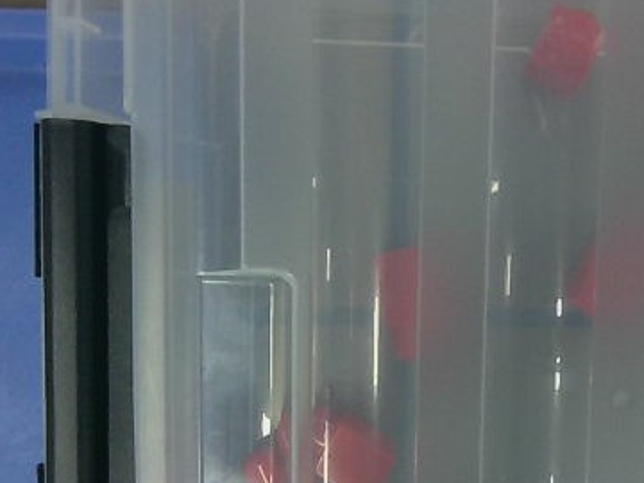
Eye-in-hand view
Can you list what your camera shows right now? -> There is a translucent plastic container with a black clip-like part, several red block-like objects seen through it, and a blue surface at the left.
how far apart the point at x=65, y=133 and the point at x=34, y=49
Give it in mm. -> 180
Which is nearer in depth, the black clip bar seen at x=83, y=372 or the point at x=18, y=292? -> black clip bar seen at x=83, y=372
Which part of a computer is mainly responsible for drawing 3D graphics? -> The graphics card, or GPU
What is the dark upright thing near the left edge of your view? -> It looks like a black plastic latch or clip on the side of a clear container.
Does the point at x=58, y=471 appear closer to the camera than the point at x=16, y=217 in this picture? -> yes
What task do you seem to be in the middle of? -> The task isn't clear from this one view, but it may involve the clear plastic container or the red objects seen through it.
